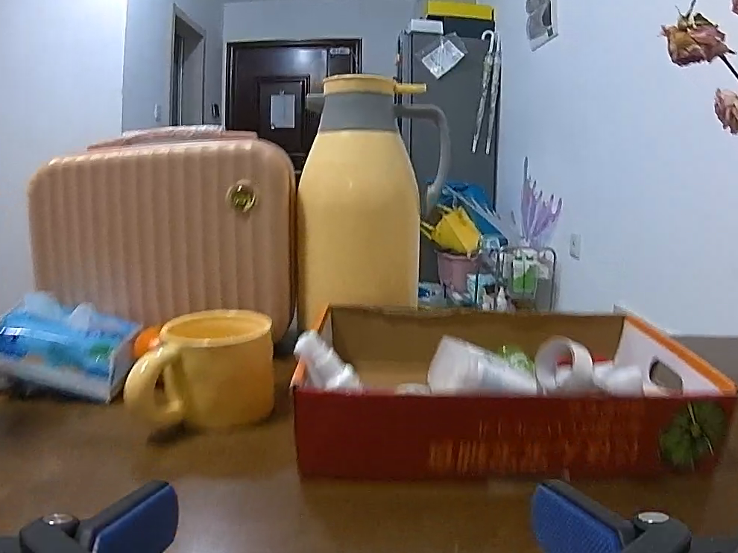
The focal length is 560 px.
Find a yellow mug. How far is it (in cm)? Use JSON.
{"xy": [210, 381], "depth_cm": 42.7}
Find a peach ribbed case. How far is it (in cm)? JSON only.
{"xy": [162, 224], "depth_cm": 54.7}
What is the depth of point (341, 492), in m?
0.358
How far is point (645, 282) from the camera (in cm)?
141.1
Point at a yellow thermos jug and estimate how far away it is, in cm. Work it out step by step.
Position in the image: (359, 202)
Opposite edges: (298, 195), (421, 210)
Apparent span = √((421 − 298)² + (210 − 195)²) = 124 px
Physical span ≈ 13.4 cm
Distance from the camera = focal length × physical span ÷ apparent span = 560 × 13.4 ÷ 124 = 60.5 cm
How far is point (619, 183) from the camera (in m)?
1.539
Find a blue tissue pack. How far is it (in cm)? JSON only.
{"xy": [61, 355], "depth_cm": 46.2}
